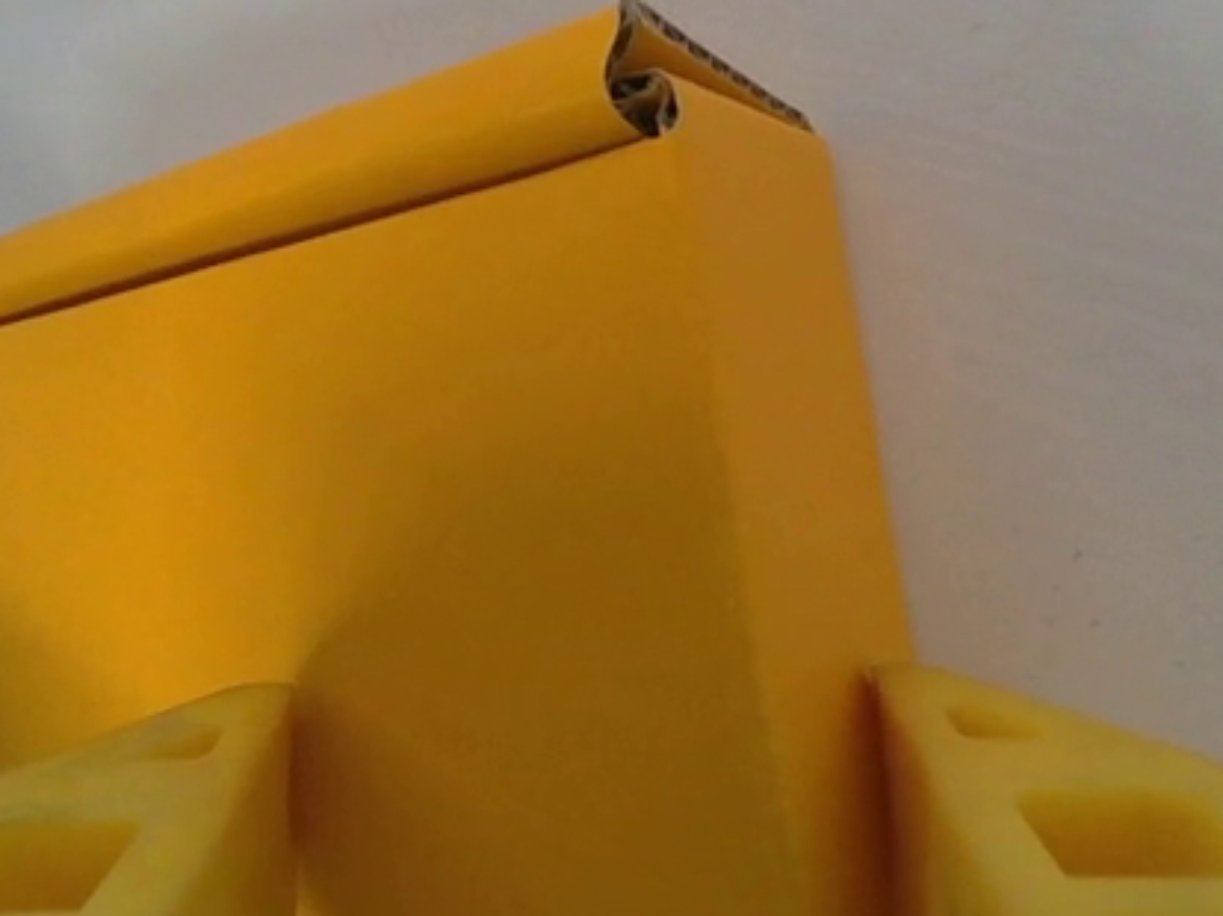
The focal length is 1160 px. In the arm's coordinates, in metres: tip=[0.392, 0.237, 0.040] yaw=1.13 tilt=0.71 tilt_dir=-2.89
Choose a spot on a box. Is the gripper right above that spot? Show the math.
Box: at (344, 418)
Spot straight below the gripper: (570, 737)
Gap right in the image ≈ -0.011 m
Gap up in the image ≈ 0.027 m
Image right, in the arm's axes = (cos(yaw), sin(yaw)) = (cos(1.13), sin(1.13)) = (0.427, 0.904)
Image up, in the arm's axes = (-sin(yaw), cos(yaw)) = (-0.904, 0.427)
Move = gap right · image right + gap up · image up = -0.011 · (0.427, 0.904) + 0.027 · (-0.904, 0.427) = (-0.029, 0.002) m
Target = tip + move = (0.392, 0.237) + (-0.029, 0.002) = (0.363, 0.239) m
Distance to move = √((-0.029)² + 0.002²) = 0.029 m
Lined up (within 0.02 m)? 0.029 ≥ 0.02, so no
